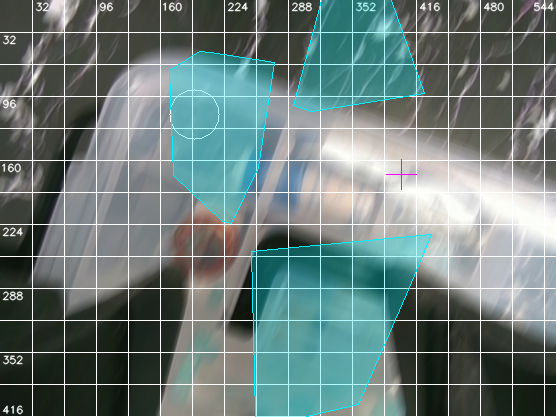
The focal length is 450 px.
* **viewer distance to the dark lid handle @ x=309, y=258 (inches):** 5.9
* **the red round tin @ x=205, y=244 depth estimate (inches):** 6.9
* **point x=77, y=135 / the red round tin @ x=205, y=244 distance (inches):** 6.6
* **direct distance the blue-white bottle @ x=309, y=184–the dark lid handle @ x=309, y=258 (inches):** 1.0
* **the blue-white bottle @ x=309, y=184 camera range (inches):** 6.0
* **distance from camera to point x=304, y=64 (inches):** 11.2
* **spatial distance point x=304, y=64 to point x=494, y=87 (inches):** 4.7
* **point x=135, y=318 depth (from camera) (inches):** 4.1
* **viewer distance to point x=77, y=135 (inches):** 11.6
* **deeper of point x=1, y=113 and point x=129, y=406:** point x=1, y=113
